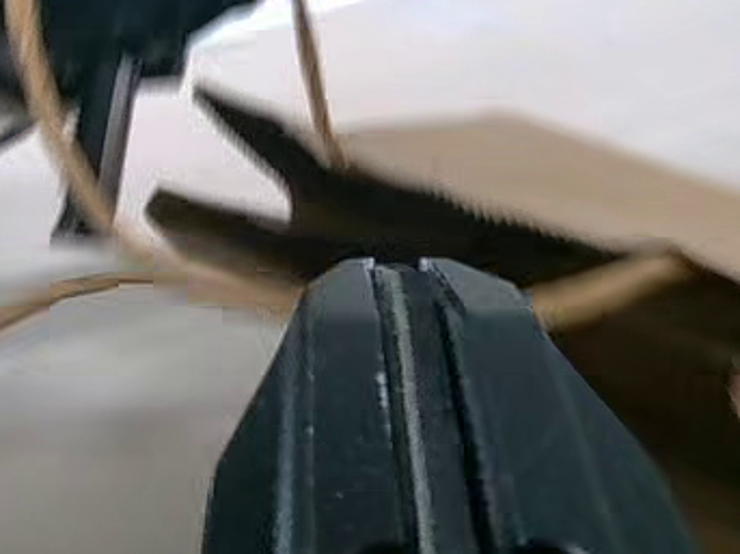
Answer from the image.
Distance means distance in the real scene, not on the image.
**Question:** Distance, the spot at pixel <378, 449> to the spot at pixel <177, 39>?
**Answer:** 165 millimetres

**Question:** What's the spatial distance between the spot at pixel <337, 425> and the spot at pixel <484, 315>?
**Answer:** 19 millimetres

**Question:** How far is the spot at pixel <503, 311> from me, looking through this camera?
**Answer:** 76 millimetres

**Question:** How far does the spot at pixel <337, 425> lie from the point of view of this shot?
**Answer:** 63 millimetres

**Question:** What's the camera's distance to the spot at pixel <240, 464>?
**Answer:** 66 millimetres

